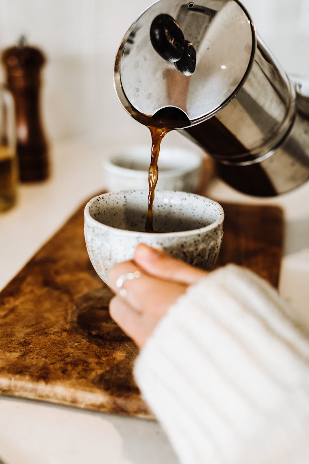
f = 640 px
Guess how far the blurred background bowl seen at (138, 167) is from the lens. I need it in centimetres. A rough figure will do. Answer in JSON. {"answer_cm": 65}
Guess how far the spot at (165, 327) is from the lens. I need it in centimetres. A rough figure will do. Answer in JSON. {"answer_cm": 36}
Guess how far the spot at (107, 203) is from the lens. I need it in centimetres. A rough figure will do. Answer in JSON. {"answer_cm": 46}
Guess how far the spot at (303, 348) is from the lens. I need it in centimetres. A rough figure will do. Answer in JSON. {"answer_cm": 35}
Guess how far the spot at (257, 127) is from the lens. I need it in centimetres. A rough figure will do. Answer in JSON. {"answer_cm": 50}
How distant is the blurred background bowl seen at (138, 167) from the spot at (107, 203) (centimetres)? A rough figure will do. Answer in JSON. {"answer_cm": 20}
